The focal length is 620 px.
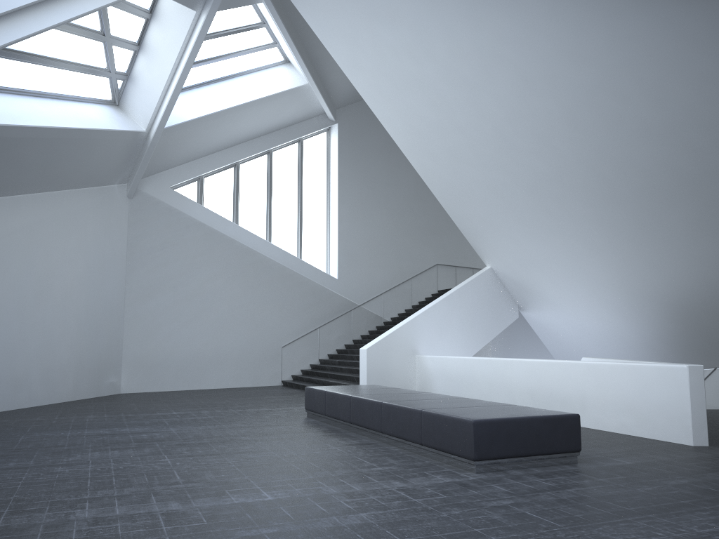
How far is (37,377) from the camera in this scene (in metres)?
14.0

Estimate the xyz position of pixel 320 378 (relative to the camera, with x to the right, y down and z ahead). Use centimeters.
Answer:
(-118, 330, 1880)

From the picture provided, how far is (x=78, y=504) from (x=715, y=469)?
658 cm

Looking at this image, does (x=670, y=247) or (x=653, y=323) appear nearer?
(x=670, y=247)

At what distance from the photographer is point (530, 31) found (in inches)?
362

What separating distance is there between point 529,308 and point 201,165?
11.3 m

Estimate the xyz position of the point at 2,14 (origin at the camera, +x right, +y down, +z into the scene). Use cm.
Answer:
(-533, -381, 930)

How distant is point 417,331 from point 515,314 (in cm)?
515

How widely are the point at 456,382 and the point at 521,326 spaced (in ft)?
41.2

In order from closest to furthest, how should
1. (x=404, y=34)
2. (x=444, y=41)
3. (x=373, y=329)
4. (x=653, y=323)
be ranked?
(x=444, y=41) < (x=404, y=34) < (x=653, y=323) < (x=373, y=329)

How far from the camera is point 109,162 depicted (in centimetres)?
1609

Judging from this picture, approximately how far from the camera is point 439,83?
484 inches

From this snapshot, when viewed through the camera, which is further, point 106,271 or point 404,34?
point 106,271

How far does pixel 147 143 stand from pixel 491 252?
32.9 ft

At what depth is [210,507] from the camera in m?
5.32

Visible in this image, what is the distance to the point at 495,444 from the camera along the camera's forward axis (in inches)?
268

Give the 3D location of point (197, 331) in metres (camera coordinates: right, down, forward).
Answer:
(-4.95, 1.90, 19.03)

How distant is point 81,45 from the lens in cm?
1349

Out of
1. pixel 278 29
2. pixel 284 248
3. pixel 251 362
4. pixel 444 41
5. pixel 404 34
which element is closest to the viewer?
pixel 444 41

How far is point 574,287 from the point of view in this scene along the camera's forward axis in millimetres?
15742

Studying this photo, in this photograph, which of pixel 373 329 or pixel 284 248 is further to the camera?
pixel 373 329

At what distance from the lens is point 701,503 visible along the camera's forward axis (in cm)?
544

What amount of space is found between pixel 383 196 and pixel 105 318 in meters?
11.7
